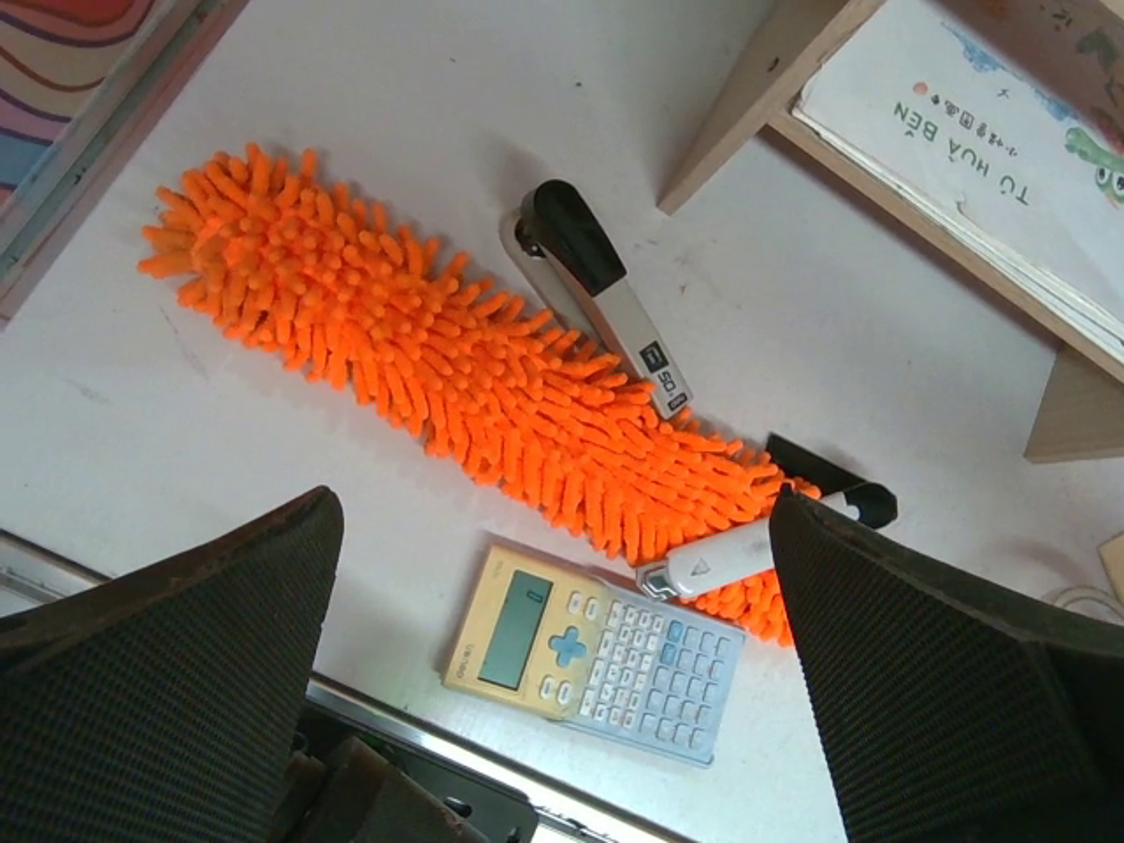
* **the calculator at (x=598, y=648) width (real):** 77mm
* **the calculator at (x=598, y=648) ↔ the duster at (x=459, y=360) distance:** 172mm
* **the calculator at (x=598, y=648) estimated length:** 159mm
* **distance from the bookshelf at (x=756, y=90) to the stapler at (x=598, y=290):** 127mm
